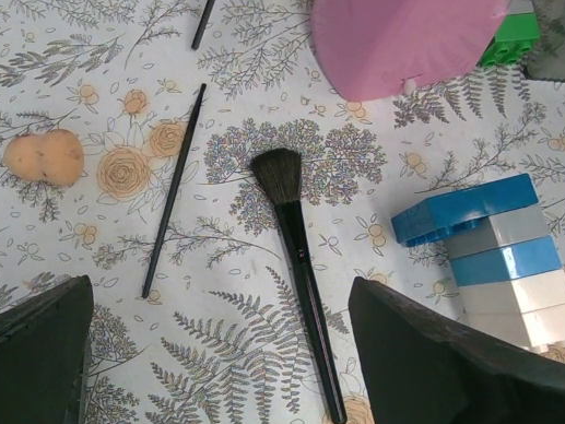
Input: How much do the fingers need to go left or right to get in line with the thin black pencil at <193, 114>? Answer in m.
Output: left: 0.021 m
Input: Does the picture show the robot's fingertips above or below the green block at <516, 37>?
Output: below
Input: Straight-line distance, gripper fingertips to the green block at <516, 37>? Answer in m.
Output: 0.312 m
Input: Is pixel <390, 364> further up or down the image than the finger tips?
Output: down
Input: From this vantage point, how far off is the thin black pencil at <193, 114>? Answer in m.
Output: 0.351 m
